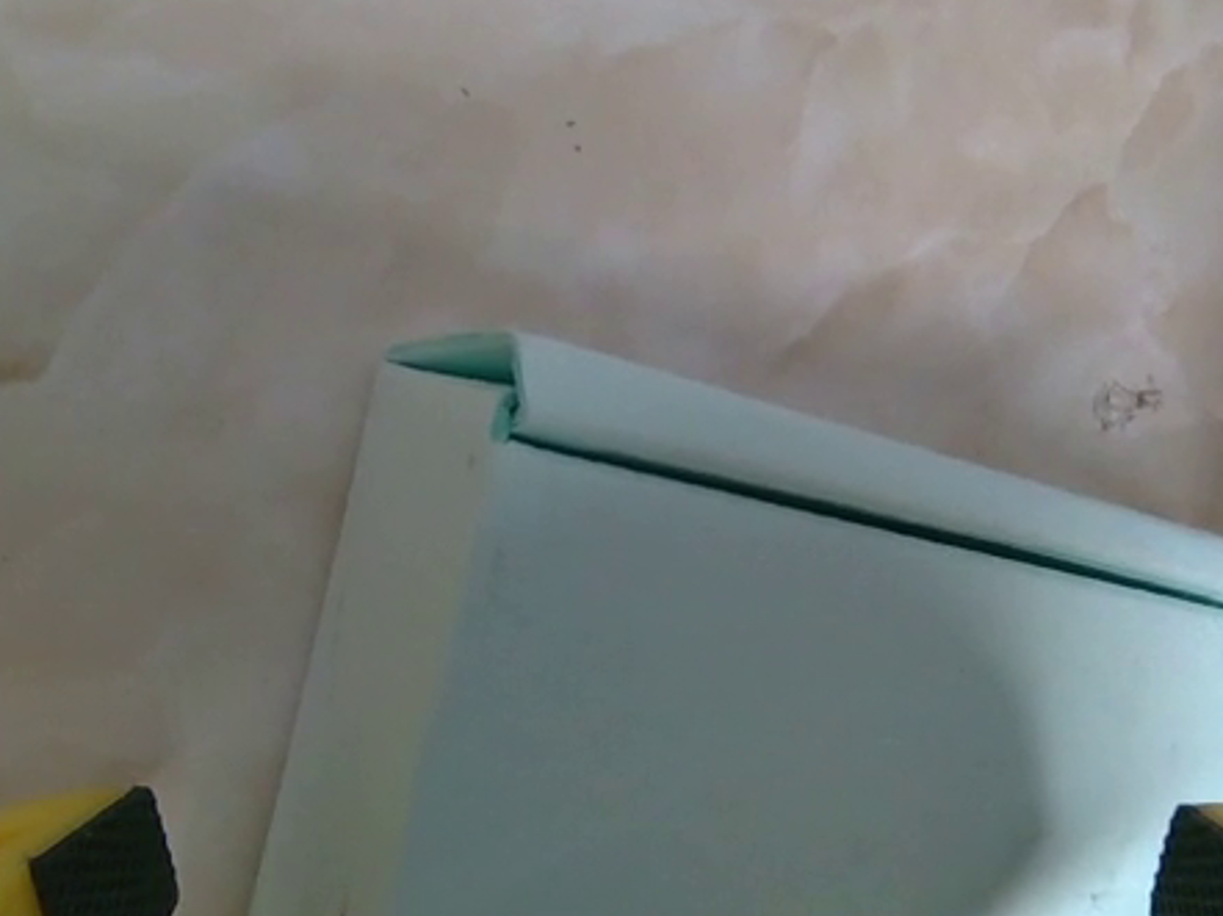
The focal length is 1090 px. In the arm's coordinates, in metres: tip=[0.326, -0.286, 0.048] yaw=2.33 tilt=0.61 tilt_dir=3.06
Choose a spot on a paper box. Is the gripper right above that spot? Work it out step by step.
Paper box: pixel (756, 806)
Spot straight below the gripper: (663, 852)
Offset right in the image ~ 0.003 m
Offset up in the image ~ 0.007 m
Image right, in the arm's axes = (cos(yaw), sin(yaw)) = (cos(2.33), sin(2.33)) = (-0.688, 0.725)
Image up, in the arm's axes = (-sin(yaw), cos(yaw)) = (-0.725, -0.688)
Move = offset right * image right + offset up * image up = 0.003 * (-0.688, 0.725) + 0.007 * (-0.725, -0.688) = (-0.007, -0.003) m
Target = tip + move = (0.326, -0.286) + (-0.007, -0.003) = (0.319, -0.289) m
Length of the move = sqrt((-0.007)**2 + (-0.003)**2) = 0.008 m
Lined up (within 0.02 m)? 0.008 < 0.02, so yes
